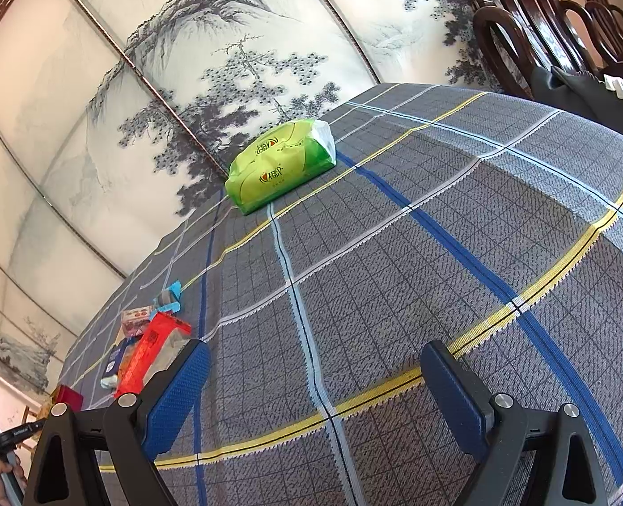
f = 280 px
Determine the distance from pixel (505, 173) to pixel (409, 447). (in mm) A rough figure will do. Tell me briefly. Around 180 mm, point to point.
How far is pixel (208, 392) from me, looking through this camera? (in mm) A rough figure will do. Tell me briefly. Maybe 175 mm.
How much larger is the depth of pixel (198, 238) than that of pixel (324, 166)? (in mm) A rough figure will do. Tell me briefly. The gap is 111 mm.
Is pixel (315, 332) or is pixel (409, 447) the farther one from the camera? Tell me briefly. Pixel (315, 332) sits farther back.
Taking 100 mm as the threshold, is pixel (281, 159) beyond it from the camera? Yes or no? yes
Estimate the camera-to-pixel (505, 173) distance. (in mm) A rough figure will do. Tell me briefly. Estimated at 153 mm.
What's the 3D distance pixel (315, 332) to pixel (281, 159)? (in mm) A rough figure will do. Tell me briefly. Looks like 211 mm.
